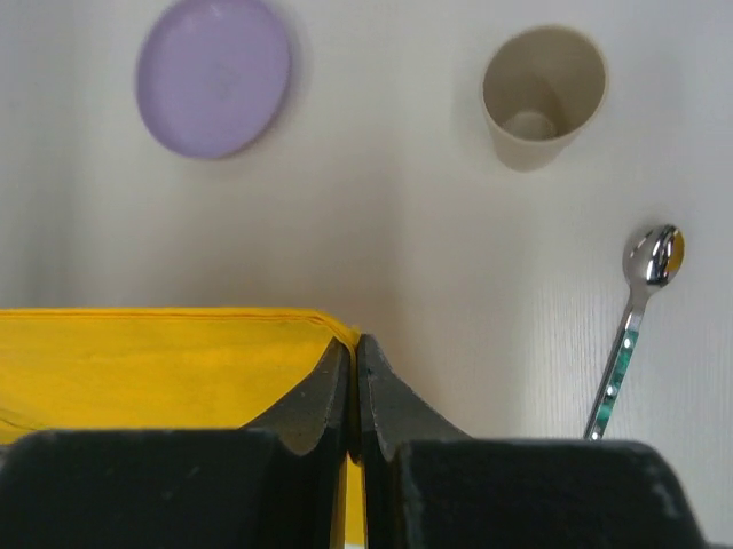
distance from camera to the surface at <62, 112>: 589 millimeters
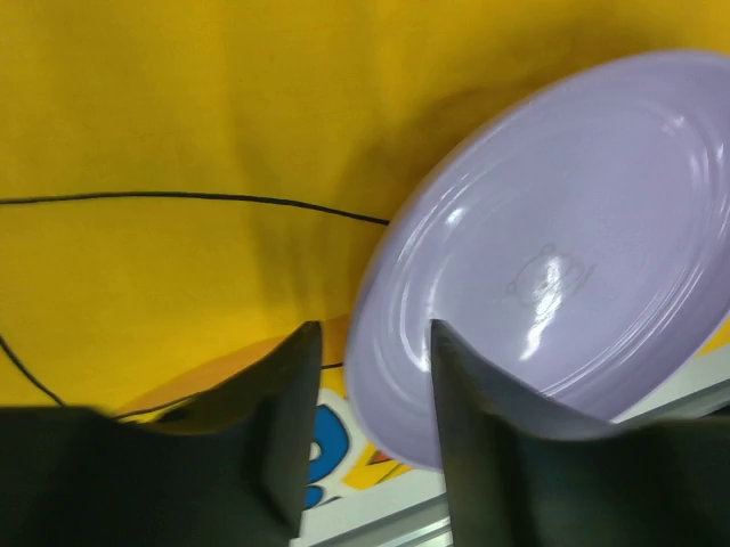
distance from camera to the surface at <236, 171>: 133 millimeters
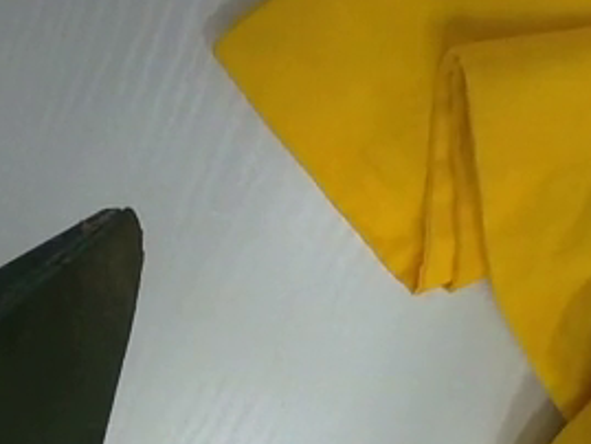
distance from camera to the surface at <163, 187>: 229 millimeters
